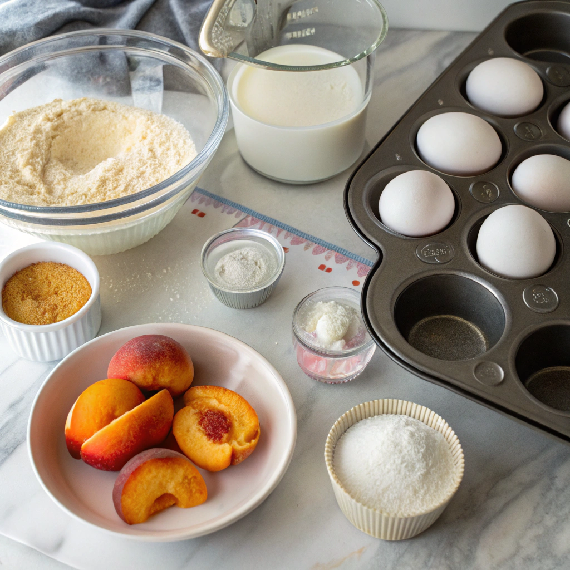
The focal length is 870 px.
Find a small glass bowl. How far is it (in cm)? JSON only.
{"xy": [326, 357], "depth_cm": 58.5}
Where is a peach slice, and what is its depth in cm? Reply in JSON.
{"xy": [156, 484], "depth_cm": 51.3}
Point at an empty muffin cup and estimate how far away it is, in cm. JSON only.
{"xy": [449, 317], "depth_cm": 62.5}
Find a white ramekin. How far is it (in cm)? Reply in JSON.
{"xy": [377, 516], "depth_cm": 50.6}
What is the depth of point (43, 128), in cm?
68.7
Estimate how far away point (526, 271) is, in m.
0.59
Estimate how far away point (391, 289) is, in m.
0.58
